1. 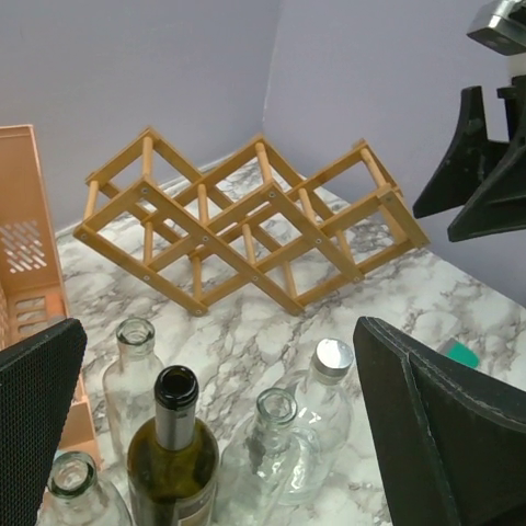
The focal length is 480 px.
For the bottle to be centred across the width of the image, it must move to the right.
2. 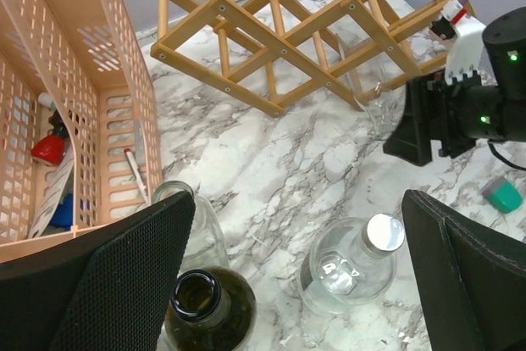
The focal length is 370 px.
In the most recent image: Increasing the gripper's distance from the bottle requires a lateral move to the left.
